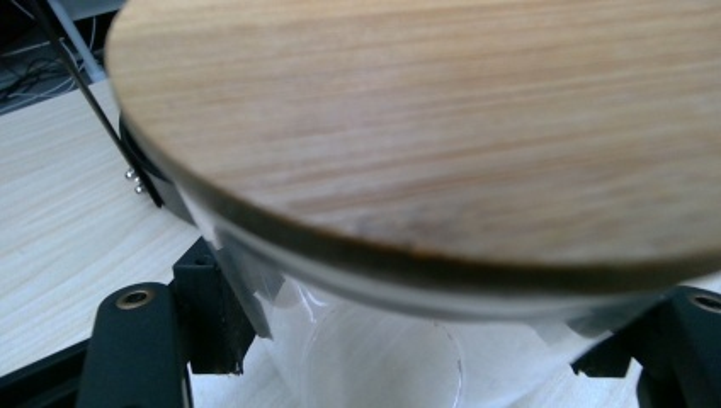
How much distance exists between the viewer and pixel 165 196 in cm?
24.4

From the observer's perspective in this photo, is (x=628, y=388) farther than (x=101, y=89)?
No

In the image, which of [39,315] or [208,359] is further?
[39,315]

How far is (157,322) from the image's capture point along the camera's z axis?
6.1 centimetres

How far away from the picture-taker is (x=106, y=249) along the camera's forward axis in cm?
24.0

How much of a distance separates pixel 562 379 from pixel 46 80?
2.34m

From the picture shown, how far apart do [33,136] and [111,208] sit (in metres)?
0.15

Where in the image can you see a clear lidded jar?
[366, 340]

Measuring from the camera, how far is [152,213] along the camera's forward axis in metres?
0.26

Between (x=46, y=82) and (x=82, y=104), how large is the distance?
1891mm

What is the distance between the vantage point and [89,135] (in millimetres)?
331

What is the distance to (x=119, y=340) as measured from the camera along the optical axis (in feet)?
0.19

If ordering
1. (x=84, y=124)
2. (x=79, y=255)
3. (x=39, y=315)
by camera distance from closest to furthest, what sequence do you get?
1. (x=39, y=315)
2. (x=79, y=255)
3. (x=84, y=124)

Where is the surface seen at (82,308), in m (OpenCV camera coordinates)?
(-0.160, 0.060, 0.211)

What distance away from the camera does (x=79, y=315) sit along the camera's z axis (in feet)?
0.68

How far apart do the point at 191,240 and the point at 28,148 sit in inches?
8.26

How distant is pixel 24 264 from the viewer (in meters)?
0.23

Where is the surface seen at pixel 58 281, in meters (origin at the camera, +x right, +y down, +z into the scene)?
(-0.185, 0.047, 0.224)
